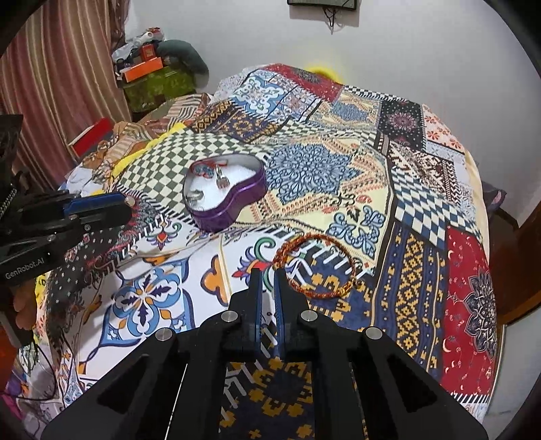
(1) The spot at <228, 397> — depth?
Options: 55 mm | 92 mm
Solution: 92 mm
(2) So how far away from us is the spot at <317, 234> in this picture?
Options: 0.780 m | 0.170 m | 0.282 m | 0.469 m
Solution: 0.170 m
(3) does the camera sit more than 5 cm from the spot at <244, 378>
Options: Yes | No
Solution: Yes
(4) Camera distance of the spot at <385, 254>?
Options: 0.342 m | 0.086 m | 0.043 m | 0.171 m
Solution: 0.171 m
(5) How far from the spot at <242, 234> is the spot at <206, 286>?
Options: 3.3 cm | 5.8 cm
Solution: 5.8 cm
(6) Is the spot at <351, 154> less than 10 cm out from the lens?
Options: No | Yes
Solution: No
